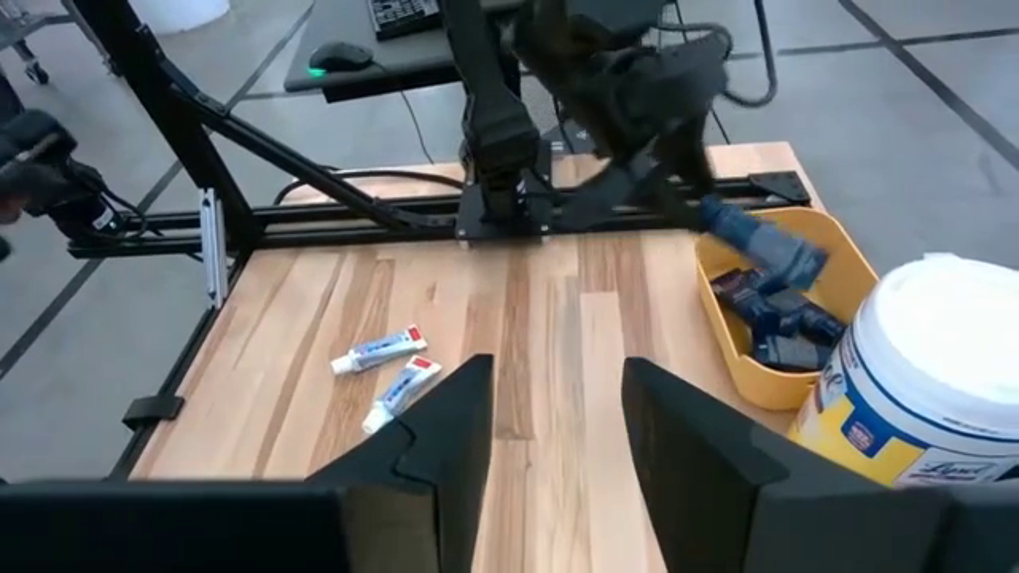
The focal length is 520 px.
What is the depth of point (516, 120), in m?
0.572
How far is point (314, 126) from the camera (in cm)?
264.9
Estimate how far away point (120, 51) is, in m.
0.526
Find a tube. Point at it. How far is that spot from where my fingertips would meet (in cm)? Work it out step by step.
Where the fingertips would meet: at (560, 378), depth ≈ 10.9 cm
Tube: at (422, 368), depth ≈ 54.7 cm
Forward = object depth - fingertip depth = 54.7 - 10.9 = 43.8 cm
Right of the fingertips ≈ -10.2 cm
Down from the fingertips ≈ 6.4 cm
Total distance = √(forward² + right² + down²) = √(43.8² + (-10.2)² + 6.4²) = 45.4 cm
